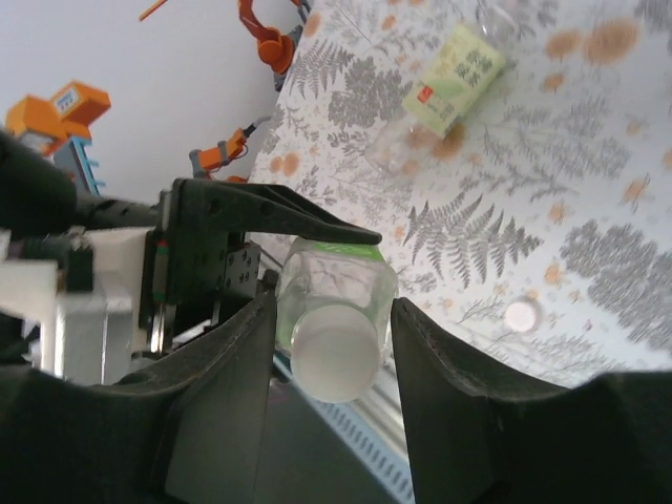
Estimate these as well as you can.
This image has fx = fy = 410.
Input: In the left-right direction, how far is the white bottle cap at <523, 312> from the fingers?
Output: 175 mm right
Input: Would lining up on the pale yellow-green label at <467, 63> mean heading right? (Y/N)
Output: Y
